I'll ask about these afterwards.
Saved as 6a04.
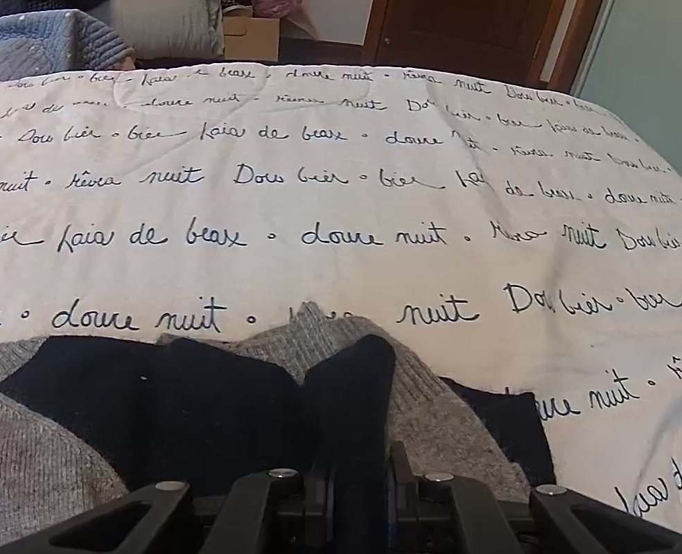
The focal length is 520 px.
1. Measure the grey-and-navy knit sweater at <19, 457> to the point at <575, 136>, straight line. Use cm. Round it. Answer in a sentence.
The vector from the grey-and-navy knit sweater at <19, 457> to the point at <575, 136> has a length of 53 centimetres.
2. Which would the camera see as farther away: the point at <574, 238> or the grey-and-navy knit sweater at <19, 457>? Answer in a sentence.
For the point at <574, 238> versus the grey-and-navy knit sweater at <19, 457>, the deeper object is the point at <574, 238>.
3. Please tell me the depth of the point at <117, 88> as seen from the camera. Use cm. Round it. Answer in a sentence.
Relative to the camera, the point at <117, 88> sits at a depth of 45 centimetres.
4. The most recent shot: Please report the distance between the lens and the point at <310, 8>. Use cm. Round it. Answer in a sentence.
The range from the camera to the point at <310, 8> is 208 centimetres.
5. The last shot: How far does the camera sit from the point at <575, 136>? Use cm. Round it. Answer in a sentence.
Along the camera's viewing axis, the point at <575, 136> is 49 centimetres out.
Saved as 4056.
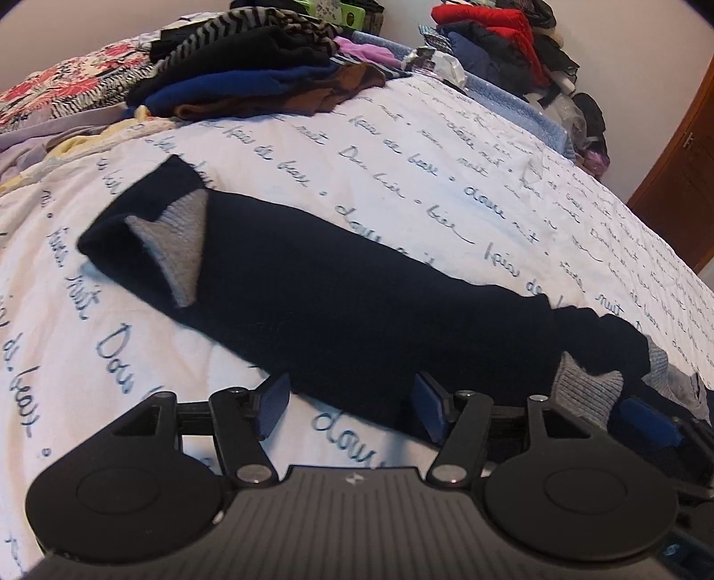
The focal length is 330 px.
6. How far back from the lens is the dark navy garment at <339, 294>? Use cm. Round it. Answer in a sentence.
The photo places the dark navy garment at <339, 294> at a depth of 21 centimetres.
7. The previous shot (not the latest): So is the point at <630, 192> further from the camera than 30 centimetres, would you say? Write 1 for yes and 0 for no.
1
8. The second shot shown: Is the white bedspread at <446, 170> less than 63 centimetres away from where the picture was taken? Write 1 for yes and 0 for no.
1
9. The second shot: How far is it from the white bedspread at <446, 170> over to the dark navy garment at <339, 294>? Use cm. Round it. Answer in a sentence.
In the real scene, the white bedspread at <446, 170> and the dark navy garment at <339, 294> are separated by 22 centimetres, point to point.
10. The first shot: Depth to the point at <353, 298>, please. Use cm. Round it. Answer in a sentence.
From the look of it, the point at <353, 298> is 28 centimetres from the camera.
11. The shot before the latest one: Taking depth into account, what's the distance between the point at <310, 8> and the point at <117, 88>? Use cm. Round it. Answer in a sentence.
Measured in 3D, the distance from the point at <310, 8> to the point at <117, 88> is 191 centimetres.
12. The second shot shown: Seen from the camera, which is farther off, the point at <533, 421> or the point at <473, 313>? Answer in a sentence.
Of the point at <533, 421> and the point at <473, 313>, the camera is farther from the point at <473, 313>.
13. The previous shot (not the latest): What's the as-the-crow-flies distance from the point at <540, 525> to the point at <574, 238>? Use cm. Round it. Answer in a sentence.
The distance separating the point at <540, 525> and the point at <574, 238> is roughly 31 centimetres.
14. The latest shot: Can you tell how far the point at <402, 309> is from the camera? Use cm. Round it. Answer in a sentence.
The camera is separated from the point at <402, 309> by 21 centimetres.
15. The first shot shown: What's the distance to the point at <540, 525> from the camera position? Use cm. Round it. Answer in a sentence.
The camera is separated from the point at <540, 525> by 8 centimetres.
